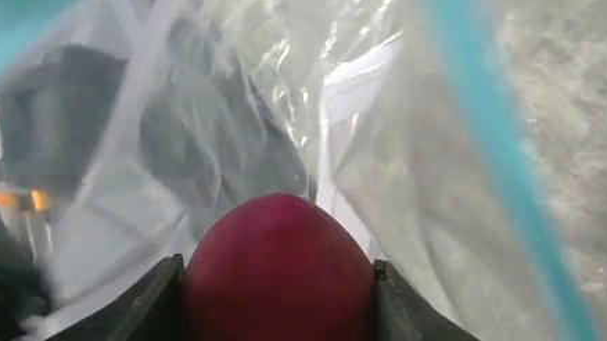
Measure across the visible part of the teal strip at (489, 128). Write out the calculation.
True span ~ 2.5 cm
Edges: (472, 135), (521, 118)
Span in pixels = sqrt((521 - 472)**2 + (135 - 118)**2) = 52 px
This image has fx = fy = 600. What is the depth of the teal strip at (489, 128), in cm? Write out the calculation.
Distance = focal length * true span / span in pixels = 600 * 2.5 / 52 = 28.8 cm
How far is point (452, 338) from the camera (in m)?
0.092
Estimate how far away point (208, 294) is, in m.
0.120
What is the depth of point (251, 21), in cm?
40.4
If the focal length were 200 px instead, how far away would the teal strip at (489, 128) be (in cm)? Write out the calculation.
Distance = focal length * true span / span in pixels = 200 * 2.5 / 52 = 9.6 cm
